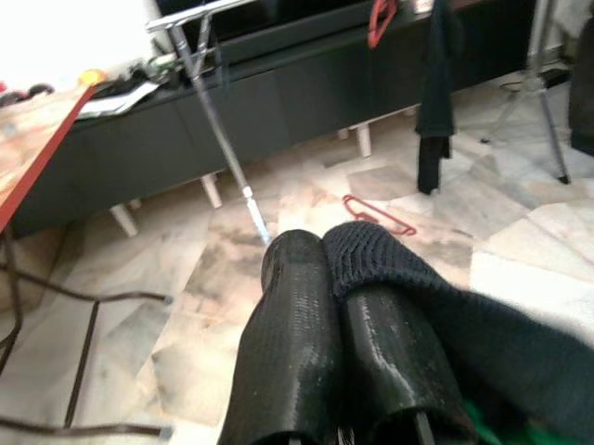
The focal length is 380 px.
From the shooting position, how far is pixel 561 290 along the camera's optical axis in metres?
0.988

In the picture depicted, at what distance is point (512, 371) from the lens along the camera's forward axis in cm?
7.7

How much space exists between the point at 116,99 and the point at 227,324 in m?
0.827

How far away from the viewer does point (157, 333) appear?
3.826ft

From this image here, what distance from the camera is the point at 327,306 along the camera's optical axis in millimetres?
63

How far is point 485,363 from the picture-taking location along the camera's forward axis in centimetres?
7.7

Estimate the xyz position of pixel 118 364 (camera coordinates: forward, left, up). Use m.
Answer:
(1.102, 0.533, -0.424)

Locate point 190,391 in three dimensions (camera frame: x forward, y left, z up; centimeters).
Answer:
(98.6, 28.6, -45.0)

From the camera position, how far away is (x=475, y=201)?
1.321m

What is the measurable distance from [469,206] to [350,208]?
41.9 cm

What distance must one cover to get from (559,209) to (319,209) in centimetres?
80.8

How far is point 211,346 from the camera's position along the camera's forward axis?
42.72 inches

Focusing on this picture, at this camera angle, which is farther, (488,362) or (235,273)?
(235,273)

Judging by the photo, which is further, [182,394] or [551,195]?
[551,195]

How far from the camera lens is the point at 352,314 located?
0.062 metres

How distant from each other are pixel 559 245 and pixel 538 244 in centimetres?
5.2

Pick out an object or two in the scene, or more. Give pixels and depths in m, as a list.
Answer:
- garment [446, 307]: 0.071 m
